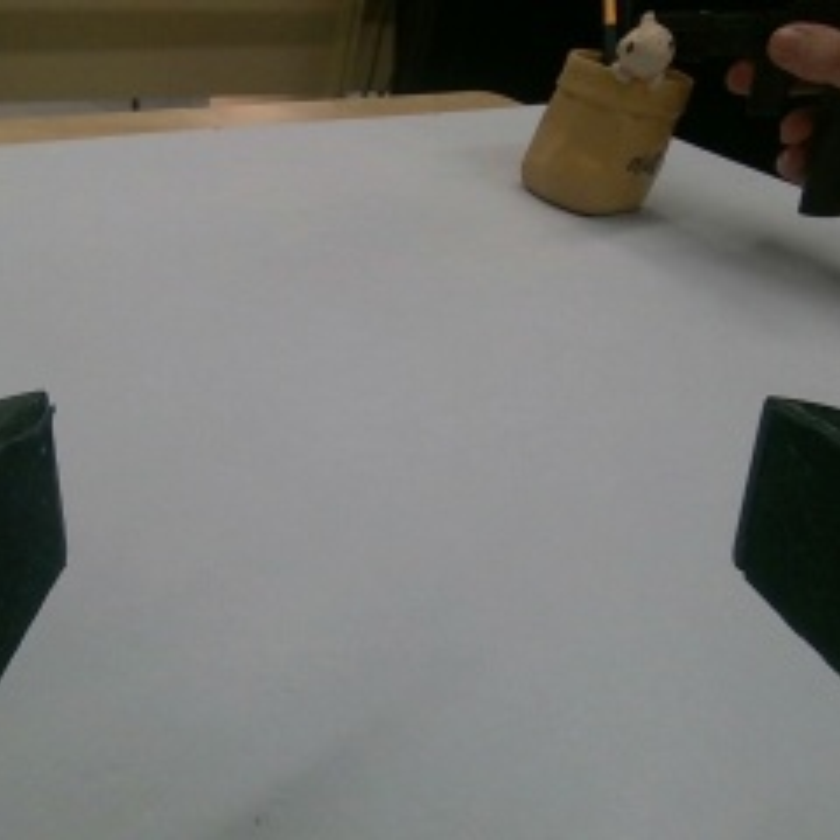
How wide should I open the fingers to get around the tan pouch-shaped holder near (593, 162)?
roughly 7.1 centimetres
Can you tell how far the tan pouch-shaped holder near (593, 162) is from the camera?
Somewhere near 42.8 centimetres.
